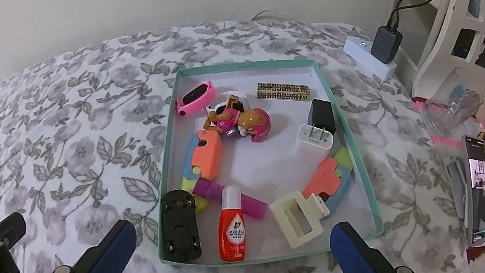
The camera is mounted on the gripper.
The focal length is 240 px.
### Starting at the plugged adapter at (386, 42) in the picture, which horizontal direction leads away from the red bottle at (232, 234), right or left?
right

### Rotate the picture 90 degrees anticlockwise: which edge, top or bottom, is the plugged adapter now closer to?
top

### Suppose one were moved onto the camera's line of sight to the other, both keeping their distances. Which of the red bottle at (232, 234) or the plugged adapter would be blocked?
the plugged adapter

